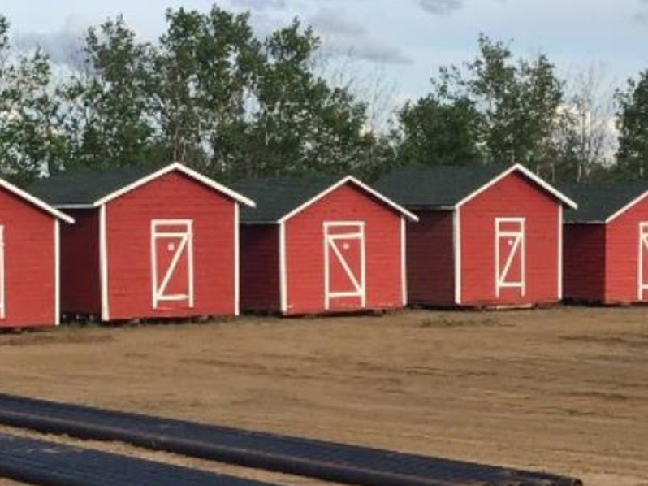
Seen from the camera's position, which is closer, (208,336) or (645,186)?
(208,336)

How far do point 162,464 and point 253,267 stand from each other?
23.2 meters

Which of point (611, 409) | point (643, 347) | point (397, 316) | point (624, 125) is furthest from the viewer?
point (624, 125)

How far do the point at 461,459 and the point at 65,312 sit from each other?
67.1 ft

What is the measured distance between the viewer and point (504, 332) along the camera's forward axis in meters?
32.0

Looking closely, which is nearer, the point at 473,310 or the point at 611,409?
the point at 611,409

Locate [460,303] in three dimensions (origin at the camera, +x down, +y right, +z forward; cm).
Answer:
(145, 325, 3842)

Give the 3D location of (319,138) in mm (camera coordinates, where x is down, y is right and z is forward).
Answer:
(-3678, -168, 56703)

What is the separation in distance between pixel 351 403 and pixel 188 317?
15.0m

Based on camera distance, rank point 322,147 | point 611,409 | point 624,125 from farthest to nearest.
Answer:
point 624,125 > point 322,147 > point 611,409

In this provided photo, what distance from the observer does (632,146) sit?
6911 cm

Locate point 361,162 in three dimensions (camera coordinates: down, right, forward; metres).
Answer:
(-2.85, 1.34, 57.39)

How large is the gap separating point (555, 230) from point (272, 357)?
1609cm

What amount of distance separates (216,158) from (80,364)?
3356 centimetres

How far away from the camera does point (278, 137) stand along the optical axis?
184 feet

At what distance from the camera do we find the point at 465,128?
193 ft

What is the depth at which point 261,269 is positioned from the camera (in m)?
35.7

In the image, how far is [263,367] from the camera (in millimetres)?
24094

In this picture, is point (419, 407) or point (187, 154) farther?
point (187, 154)

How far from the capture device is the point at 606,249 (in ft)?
137

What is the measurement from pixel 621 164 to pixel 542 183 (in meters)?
30.5

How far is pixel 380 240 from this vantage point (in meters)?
37.3

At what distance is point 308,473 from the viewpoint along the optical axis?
1262cm
